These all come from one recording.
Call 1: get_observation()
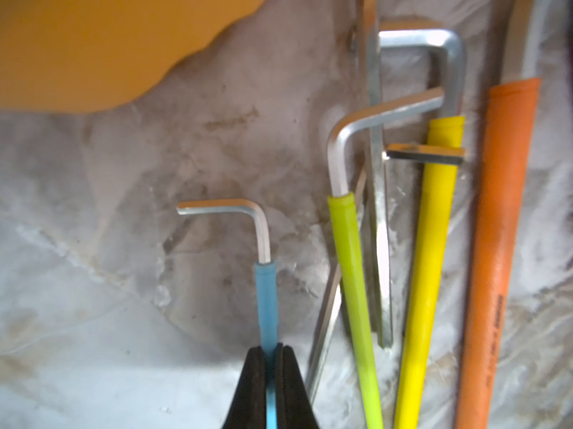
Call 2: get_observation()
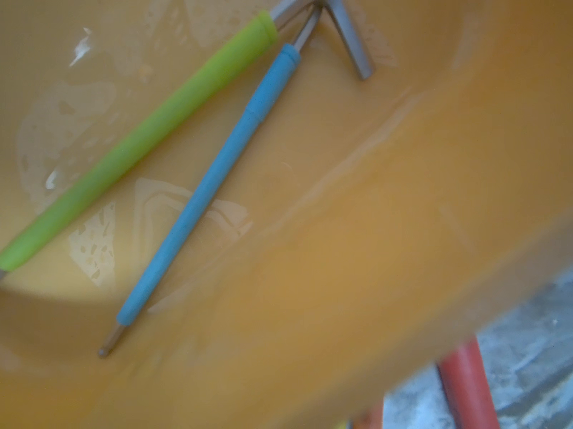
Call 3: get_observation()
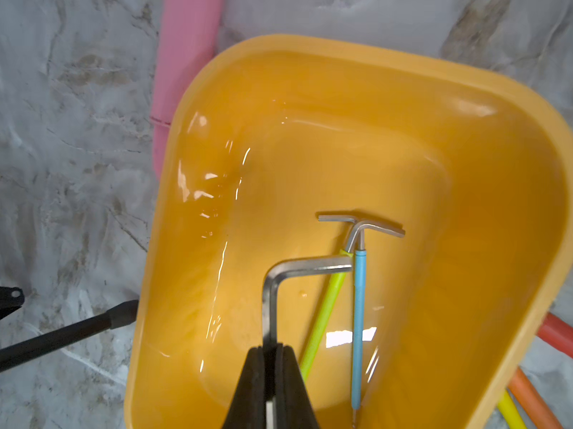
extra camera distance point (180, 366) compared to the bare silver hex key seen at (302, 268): 0.088 m
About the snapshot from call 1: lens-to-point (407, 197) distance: 0.094 m
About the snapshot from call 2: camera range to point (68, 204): 0.079 m
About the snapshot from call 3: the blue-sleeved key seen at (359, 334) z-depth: 0.165 m
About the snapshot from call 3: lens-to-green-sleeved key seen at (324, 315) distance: 0.168 m
